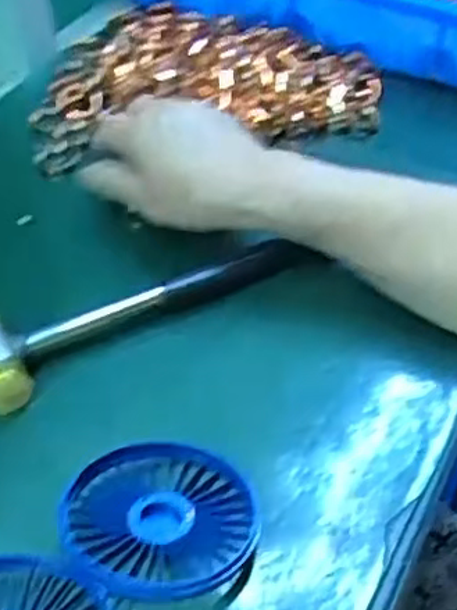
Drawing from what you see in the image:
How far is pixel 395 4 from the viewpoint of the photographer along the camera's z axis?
590mm

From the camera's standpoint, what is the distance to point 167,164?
45.1 centimetres

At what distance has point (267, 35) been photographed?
647 mm

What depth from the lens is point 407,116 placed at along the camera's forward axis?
0.601 m

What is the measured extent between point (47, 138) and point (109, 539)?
32.1 cm

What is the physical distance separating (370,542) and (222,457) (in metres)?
0.084

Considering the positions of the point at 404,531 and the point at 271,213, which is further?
the point at 271,213

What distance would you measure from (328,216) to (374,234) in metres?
0.027

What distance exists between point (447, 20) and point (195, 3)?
0.685 ft

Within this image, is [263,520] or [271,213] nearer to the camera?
[263,520]

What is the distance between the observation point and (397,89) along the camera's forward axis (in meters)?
0.614

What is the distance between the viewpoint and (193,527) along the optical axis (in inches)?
13.64

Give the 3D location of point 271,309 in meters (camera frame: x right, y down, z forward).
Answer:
(0.025, 0.004, 0.455)

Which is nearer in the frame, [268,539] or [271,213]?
[268,539]

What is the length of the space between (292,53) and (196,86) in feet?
0.307

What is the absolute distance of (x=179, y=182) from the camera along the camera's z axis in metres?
0.448

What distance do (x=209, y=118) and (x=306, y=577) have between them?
0.826ft

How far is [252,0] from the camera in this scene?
2.151 feet

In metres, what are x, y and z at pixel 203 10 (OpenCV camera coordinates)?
(-0.017, -0.230, 0.677)

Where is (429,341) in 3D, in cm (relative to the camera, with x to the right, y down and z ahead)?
(11.4, 2.1, 43.8)

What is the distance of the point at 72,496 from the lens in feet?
1.187
